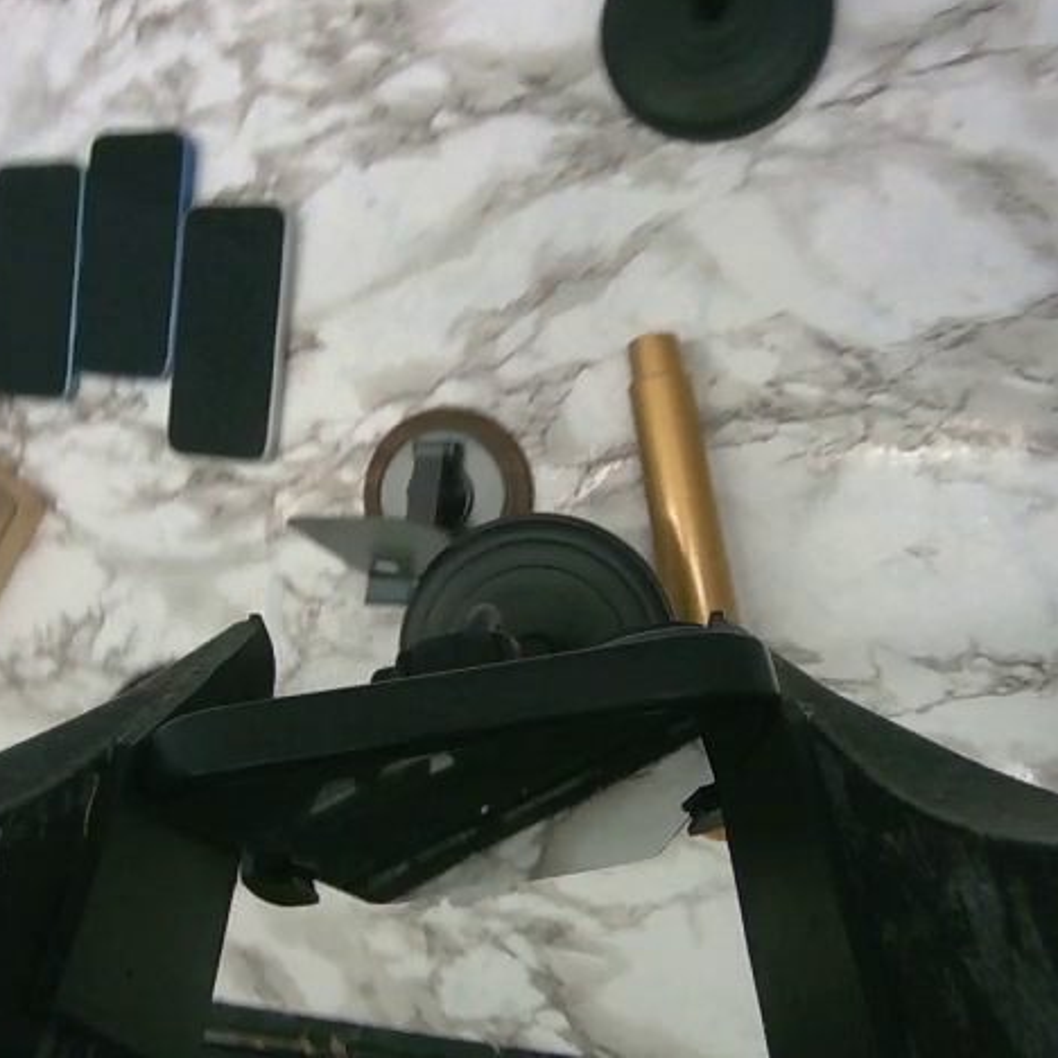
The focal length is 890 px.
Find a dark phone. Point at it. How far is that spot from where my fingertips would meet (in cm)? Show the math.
Where the fingertips would meet: at (487, 638), depth ≈ 14.9 cm
Dark phone: at (139, 177), depth ≈ 52.0 cm
Ahead = object depth - fingertip depth = 52.0 - 14.9 = 37.1 cm
Right of the fingertips ≈ -22.1 cm
Down from the fingertips ≈ -22.2 cm
Distance = √(ahead² + right² + down²) = √(37.1² + (-22.1)² + (-22.2)²) = 48.6 cm
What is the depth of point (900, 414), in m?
0.409
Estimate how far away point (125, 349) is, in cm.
52.4
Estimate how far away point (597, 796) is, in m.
0.137
